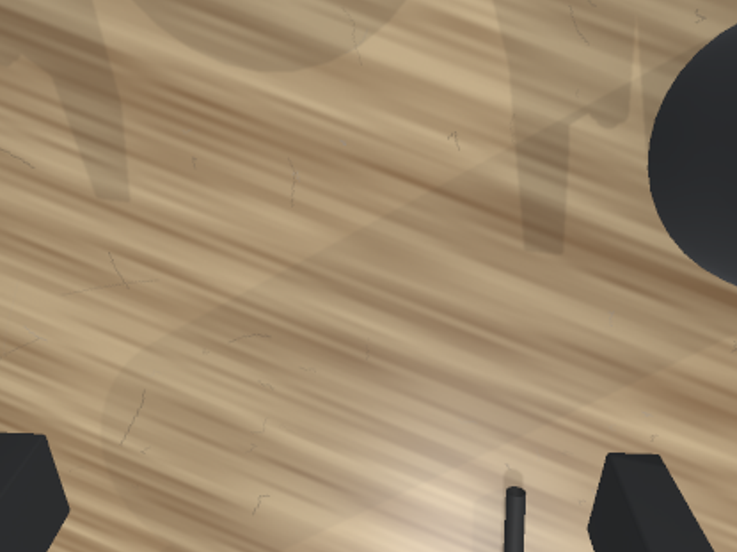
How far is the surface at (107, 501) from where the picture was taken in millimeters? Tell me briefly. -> Approximately 170 millimetres.
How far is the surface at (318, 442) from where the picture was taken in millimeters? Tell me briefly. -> Approximately 158 millimetres.
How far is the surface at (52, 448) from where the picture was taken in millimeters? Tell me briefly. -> Approximately 169 millimetres.
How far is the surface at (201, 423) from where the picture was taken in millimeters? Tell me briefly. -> Approximately 162 millimetres.
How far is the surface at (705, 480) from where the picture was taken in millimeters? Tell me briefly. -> Approximately 148 millimetres.
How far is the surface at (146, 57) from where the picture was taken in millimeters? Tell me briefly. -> Approximately 144 millimetres.
